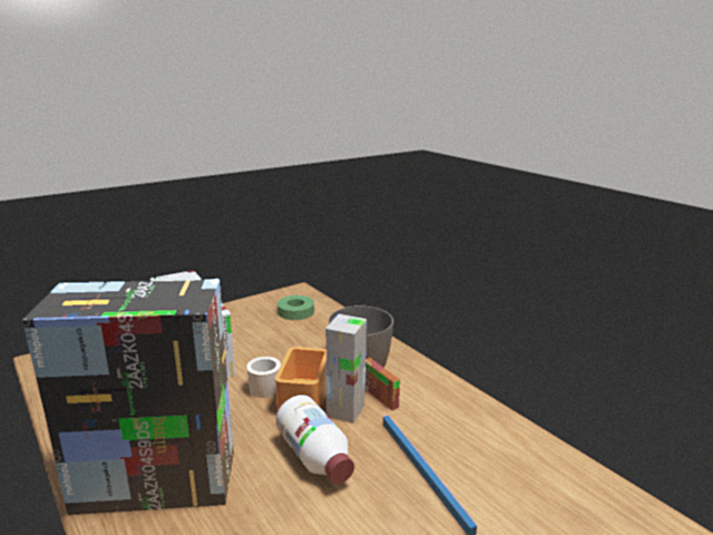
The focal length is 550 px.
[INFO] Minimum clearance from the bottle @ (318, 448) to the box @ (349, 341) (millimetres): 23 mm
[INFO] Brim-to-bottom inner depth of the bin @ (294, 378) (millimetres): 49 mm
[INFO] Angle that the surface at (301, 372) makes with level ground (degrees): 89°
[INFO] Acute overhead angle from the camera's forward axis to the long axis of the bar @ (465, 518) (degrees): 24°
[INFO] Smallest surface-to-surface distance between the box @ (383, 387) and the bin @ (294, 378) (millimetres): 48 mm
